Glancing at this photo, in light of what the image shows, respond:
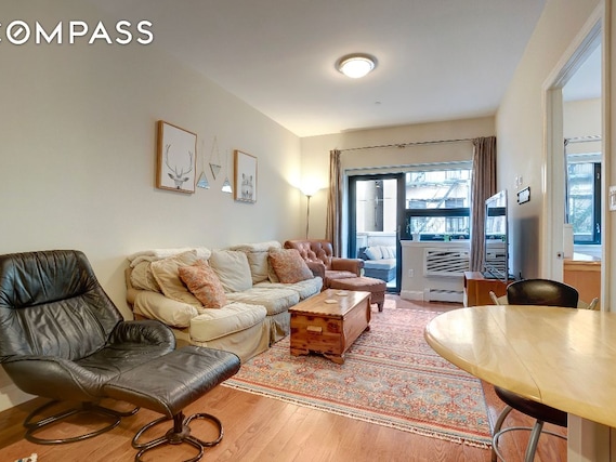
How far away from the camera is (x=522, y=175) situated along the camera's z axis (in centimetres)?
324

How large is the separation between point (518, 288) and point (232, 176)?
3.24m

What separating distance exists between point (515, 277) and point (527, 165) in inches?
45.6

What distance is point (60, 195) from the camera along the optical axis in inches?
87.8

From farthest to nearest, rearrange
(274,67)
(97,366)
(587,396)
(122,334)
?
(274,67)
(122,334)
(97,366)
(587,396)

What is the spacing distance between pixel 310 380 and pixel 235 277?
1.43 m

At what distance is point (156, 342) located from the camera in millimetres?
2053

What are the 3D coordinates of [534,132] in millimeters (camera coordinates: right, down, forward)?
(1931, -841, 2805)

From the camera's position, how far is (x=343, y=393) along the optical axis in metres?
2.15

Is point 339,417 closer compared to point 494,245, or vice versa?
point 339,417

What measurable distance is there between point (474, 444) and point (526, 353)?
1091mm

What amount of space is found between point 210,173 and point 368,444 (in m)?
3.01

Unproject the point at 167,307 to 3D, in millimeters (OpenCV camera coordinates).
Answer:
(-1057, 577, 2446)

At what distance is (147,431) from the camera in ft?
5.70

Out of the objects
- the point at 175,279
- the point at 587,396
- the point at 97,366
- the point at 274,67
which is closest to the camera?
the point at 587,396

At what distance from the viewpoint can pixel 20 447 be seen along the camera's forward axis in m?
1.59

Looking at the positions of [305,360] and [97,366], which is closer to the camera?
[97,366]

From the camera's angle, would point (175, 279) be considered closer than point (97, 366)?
No

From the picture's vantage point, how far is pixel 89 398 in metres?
1.53

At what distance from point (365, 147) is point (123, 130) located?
3.73 meters

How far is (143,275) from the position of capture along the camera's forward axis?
2.64m

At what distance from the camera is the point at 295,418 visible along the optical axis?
188 centimetres

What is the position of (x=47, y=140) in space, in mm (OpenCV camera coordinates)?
(-1731, -603, 2154)
